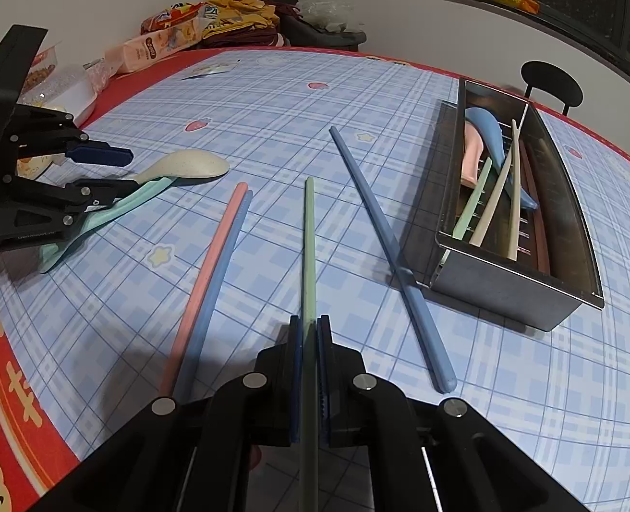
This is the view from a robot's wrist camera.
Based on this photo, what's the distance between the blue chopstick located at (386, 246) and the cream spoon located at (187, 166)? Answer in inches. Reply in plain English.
Just about 6.0 inches.

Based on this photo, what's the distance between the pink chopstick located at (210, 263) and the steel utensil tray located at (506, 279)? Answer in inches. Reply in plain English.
Just about 5.9 inches.

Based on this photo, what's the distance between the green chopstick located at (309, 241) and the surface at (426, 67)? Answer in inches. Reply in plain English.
Just about 17.9 inches.

